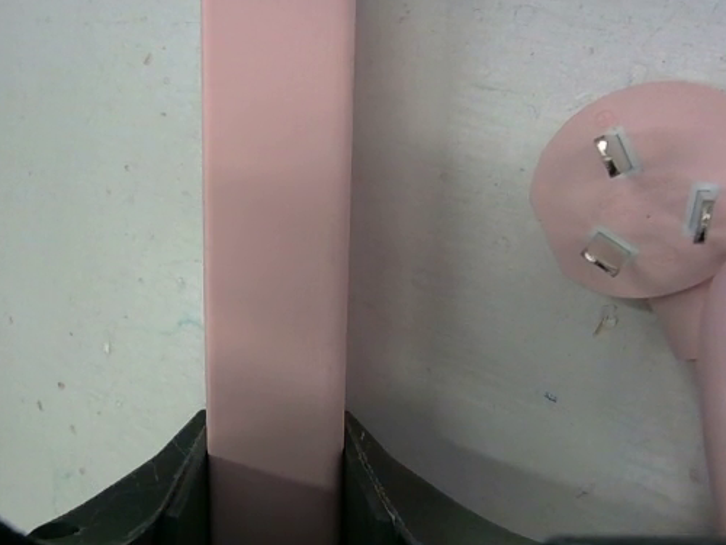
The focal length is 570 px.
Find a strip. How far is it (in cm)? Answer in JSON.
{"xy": [276, 53], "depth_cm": 9.6}
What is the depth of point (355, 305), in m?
0.14
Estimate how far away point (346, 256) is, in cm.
10.5
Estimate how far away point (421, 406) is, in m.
0.14
